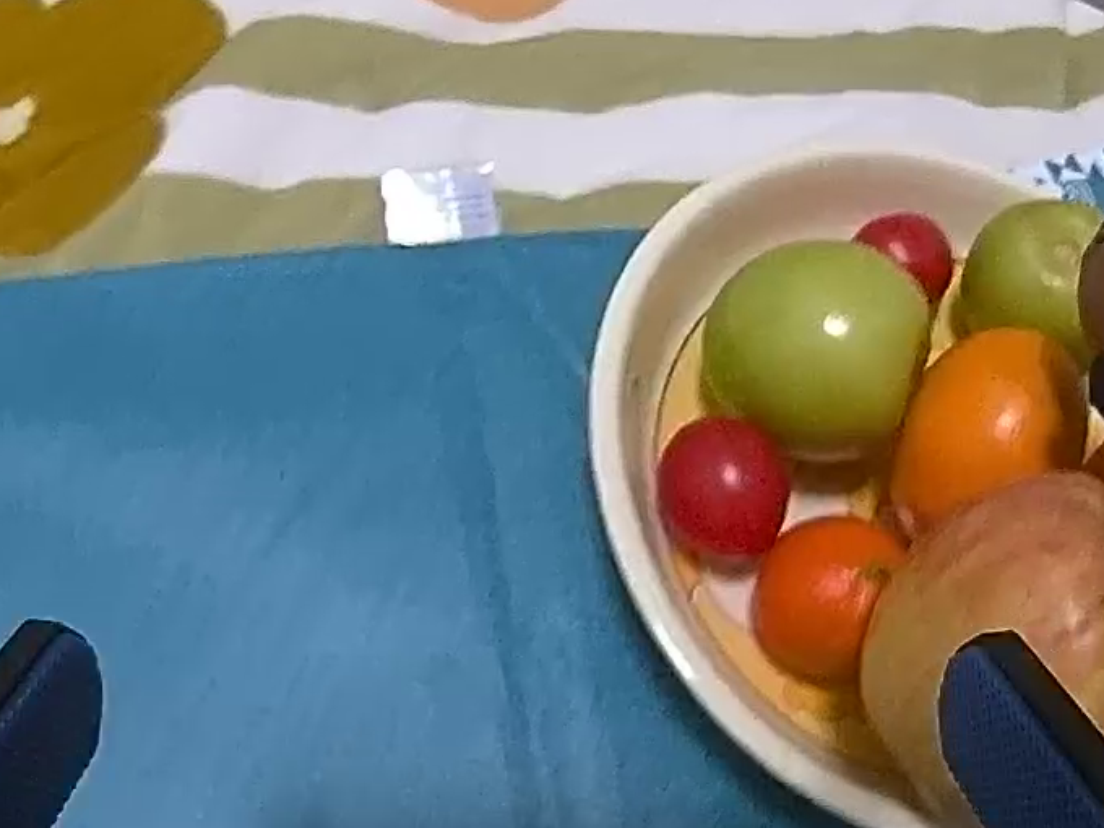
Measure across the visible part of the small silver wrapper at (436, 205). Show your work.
Physical span ≈ 6.1 cm
Opposite edges: (384, 207), (496, 204)
Span in the image = sqrt((496 - 384)^2 + (207 - 204)^2) = 112 px
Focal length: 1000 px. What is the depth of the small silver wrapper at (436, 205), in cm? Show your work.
Depth = focal length * physical span / span in the image = 1000 * 6.1 / 112 = 54.5 cm
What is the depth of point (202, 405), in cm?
25.2
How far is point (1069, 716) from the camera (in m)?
0.087
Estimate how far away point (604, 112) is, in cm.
59.9
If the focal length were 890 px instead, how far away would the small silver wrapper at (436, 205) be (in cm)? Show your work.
Depth = focal length * physical span / span in the image = 890 * 6.1 / 112 = 48.5 cm
